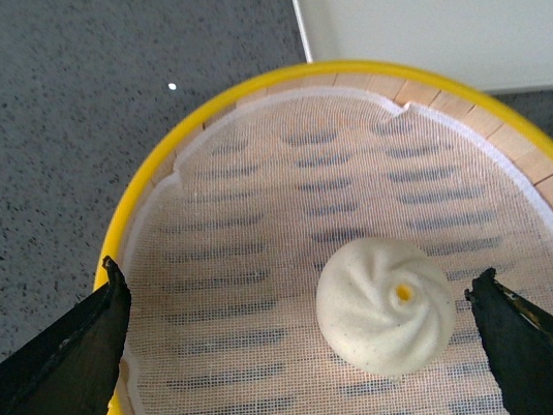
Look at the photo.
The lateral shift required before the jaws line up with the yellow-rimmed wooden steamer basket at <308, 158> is 0.7 inches right.
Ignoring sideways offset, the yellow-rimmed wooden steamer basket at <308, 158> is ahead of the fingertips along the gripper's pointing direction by 4.6 inches.
